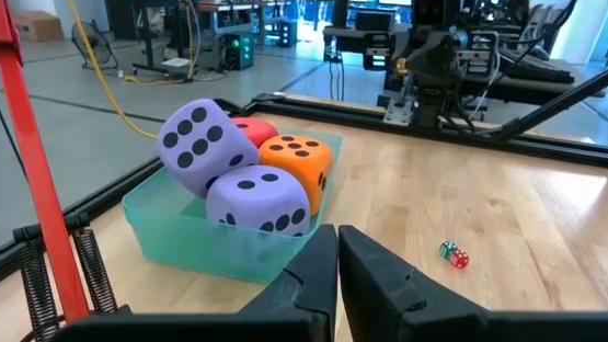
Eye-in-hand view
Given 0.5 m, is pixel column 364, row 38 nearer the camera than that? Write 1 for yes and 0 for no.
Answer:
0
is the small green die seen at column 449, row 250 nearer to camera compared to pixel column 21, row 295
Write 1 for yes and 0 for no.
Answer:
0
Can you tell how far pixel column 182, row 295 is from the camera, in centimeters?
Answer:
32.2 cm
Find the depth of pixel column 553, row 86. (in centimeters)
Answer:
91.7 cm
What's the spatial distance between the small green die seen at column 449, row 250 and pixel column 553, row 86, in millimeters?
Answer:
776 mm
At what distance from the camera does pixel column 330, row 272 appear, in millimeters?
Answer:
74 mm
